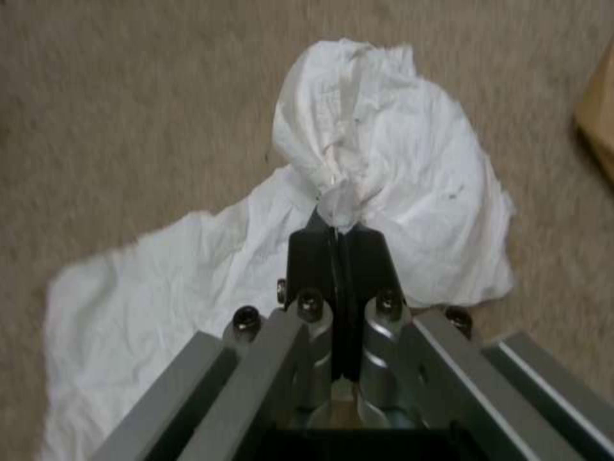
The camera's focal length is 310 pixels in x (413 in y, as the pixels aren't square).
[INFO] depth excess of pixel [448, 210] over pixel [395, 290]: 1 in
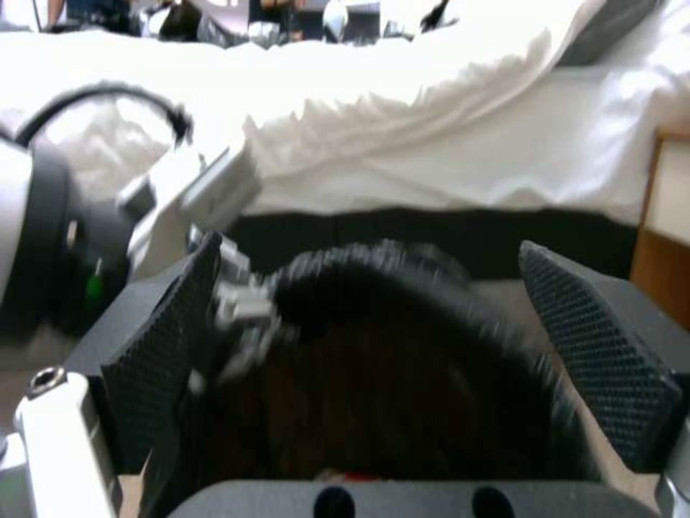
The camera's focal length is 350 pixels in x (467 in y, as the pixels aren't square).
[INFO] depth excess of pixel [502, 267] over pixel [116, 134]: 7 in
